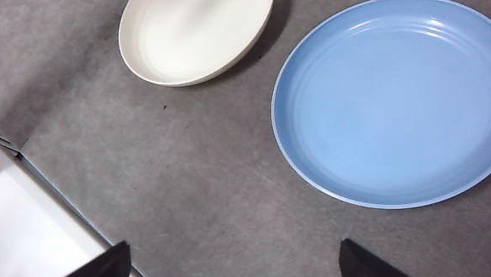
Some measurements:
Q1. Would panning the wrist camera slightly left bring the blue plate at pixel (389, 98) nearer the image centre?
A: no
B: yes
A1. A

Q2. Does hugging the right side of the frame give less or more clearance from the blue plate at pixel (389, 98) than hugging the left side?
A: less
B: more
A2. A

